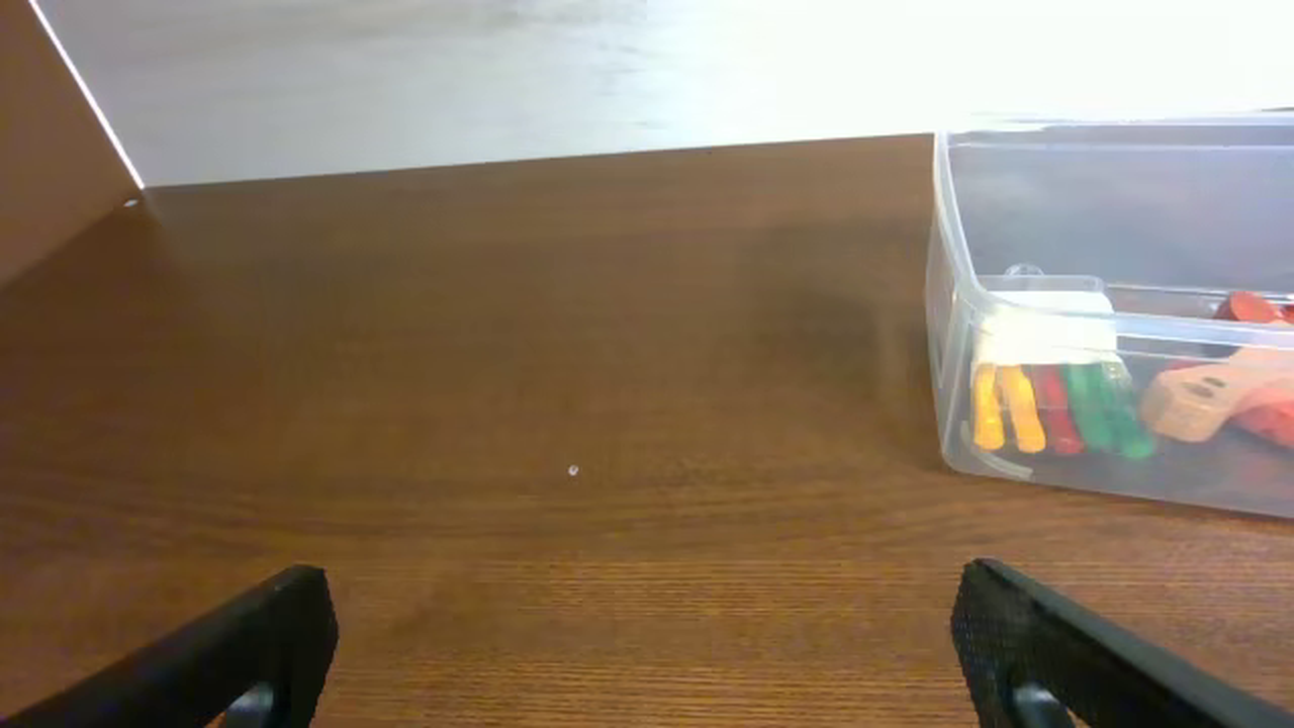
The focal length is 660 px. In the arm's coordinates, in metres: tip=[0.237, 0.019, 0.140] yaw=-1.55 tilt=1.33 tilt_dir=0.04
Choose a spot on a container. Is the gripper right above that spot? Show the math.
Container: pixel (1111, 138)
Where the gripper would land: below the image
Offset right in the image ≈ 0.234 m
Offset up in the image ≈ 0.280 m
Image right, in the arm's axes = (cos(yaw), sin(yaw)) = (cos(-1.55), sin(-1.55)) = (0.021, -1.000)
Image up, in the arm's axes = (-sin(yaw), cos(yaw)) = (1.000, 0.021)
Move = offset right × image right + offset up × image up = 0.234 × (0.021, -1.000) + 0.280 × (1.000, 0.021) = (0.285, -0.228) m
New position = tip + move = (0.237, 0.019) + (0.285, -0.228) = (0.522, -0.209) m
Distance to move = √(0.285² + (-0.228)²) = 0.365 m
Lined up (within 0.02 m)? 0.365 ≥ 0.02, so no
